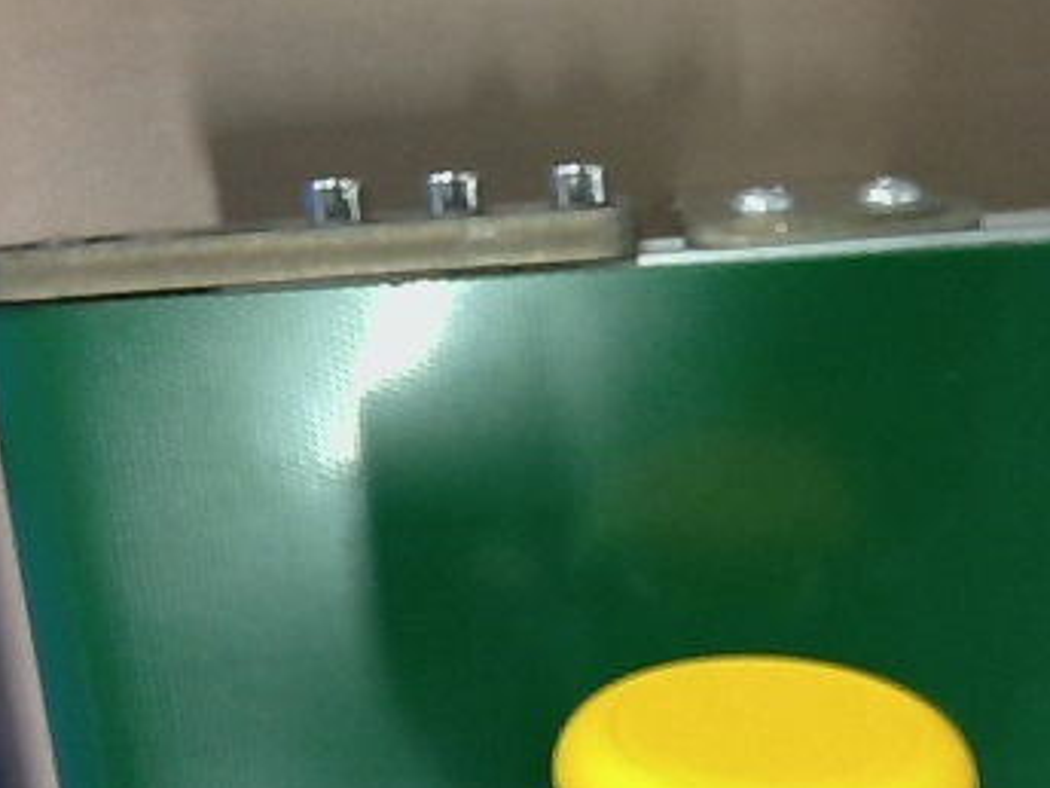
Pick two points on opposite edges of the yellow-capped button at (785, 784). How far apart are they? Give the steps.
Physical size: about 4.1 cm
Edge pixels: (557, 784), (975, 784)
Size in the image = 975 - 557 = 418 px
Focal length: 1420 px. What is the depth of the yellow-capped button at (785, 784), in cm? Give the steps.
Distance from the camera = focal length * physical size / size in the image = 1420 * 4.1 / 418 = 13.9 cm
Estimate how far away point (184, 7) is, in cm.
22.1
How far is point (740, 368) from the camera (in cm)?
16.3
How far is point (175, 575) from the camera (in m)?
0.170
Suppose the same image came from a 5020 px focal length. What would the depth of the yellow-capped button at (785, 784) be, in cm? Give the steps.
Distance from the camera = focal length * physical size / size in the image = 5020 * 4.1 / 418 = 49.2 cm
